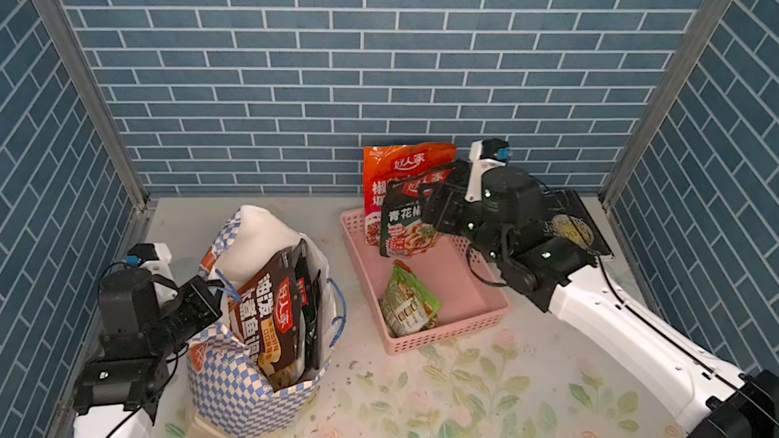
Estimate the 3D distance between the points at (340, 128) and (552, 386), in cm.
69.2
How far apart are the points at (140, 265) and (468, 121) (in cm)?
75.5
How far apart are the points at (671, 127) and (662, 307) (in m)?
0.389
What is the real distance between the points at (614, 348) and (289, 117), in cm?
81.4
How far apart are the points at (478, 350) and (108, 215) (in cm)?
87.4
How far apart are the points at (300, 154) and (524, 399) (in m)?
0.722
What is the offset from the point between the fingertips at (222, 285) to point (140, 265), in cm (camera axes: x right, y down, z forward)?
-8.3, -3.6, -10.2
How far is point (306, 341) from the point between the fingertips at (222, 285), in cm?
15.9
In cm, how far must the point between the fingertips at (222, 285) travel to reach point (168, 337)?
16.1
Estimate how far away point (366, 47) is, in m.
0.969
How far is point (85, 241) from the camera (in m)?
1.034
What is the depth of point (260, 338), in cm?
83.9
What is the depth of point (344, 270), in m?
1.089
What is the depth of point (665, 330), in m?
0.491
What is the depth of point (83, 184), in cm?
102.7
